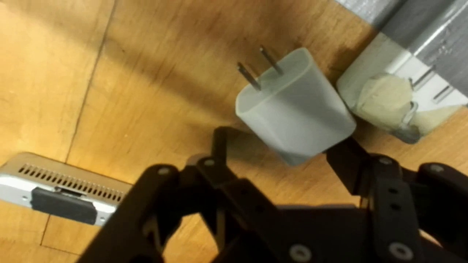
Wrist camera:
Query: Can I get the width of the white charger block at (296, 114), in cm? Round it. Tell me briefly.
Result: The real-world width of the white charger block at (296, 114) is close to 4 centimeters.
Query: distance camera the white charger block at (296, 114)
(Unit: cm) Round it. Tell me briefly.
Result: The distance between the lens and the white charger block at (296, 114) is 12 centimeters.
